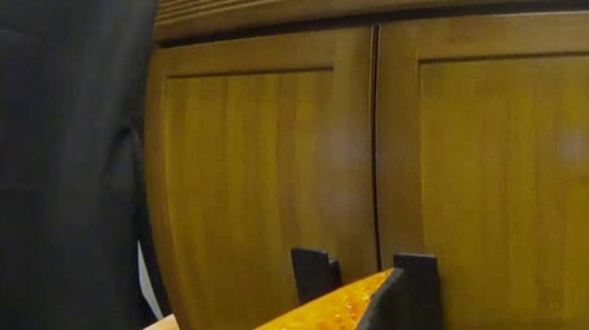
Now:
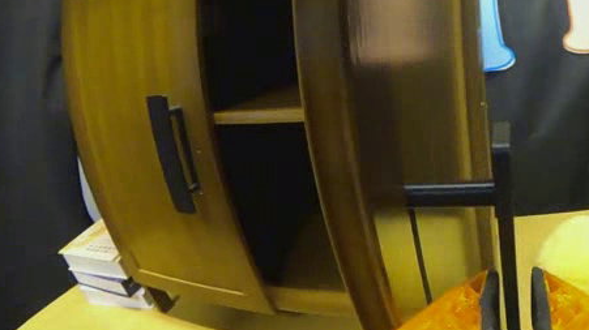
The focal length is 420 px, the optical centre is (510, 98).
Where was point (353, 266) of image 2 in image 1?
moved
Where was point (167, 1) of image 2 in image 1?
[321, 115]
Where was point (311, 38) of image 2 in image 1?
moved
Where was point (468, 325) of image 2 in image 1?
on the gripper
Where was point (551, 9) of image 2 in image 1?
out of view
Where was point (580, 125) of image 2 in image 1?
out of view
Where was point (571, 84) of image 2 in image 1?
out of view
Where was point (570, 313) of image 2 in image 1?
on the gripper
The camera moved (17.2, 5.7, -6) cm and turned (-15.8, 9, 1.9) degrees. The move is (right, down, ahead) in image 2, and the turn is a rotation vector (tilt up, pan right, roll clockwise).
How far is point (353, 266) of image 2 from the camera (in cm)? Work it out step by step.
Match in image 1: it moved, so can't triangulate
Estimated depth ≈ 12.8 cm
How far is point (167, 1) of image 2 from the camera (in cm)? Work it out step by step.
Match in image 1: (321, 115)
Lens distortion: too large to triangulate
Estimated depth ≈ 32.6 cm
